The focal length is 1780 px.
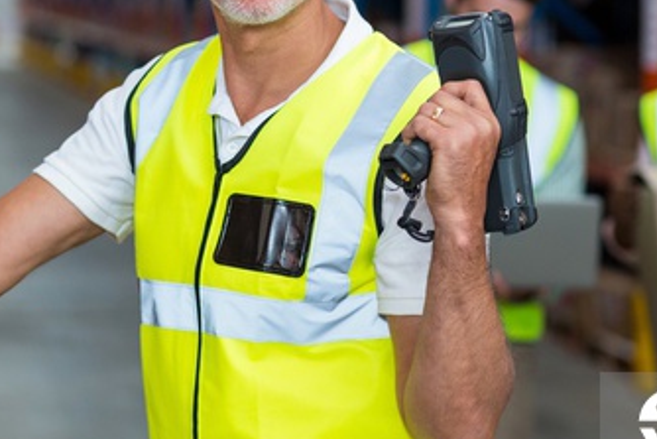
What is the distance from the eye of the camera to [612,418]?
6.44 m

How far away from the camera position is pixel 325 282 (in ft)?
7.05

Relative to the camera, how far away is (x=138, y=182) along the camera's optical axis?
233cm

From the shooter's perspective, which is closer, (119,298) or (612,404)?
(612,404)

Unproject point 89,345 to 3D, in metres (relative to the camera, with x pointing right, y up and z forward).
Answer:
(-1.06, -0.56, 7.87)

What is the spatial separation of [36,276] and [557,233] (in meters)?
6.43

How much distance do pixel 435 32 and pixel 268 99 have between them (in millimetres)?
318

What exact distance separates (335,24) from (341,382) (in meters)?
0.48

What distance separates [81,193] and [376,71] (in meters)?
0.44

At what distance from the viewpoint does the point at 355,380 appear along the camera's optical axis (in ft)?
7.14

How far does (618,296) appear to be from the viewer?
23.0 ft

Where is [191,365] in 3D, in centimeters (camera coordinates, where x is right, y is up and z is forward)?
(-17, -18, 222)

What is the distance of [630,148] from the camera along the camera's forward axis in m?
7.01

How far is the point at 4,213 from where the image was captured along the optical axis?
2.41 metres

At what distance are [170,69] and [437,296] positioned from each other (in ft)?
2.00

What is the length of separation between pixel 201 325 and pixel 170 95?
0.34m

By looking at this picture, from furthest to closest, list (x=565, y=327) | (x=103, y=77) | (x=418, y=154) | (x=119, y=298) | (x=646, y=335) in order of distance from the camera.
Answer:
(x=103, y=77)
(x=119, y=298)
(x=565, y=327)
(x=646, y=335)
(x=418, y=154)

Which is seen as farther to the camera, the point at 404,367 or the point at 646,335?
the point at 646,335

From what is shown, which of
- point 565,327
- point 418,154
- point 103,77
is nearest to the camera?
point 418,154

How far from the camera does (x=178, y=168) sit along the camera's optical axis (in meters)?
2.28

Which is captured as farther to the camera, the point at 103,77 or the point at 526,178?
the point at 103,77

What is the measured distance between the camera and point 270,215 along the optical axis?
7.14 feet

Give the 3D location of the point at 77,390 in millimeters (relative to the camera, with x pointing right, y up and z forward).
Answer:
(-986, -672, 7005)
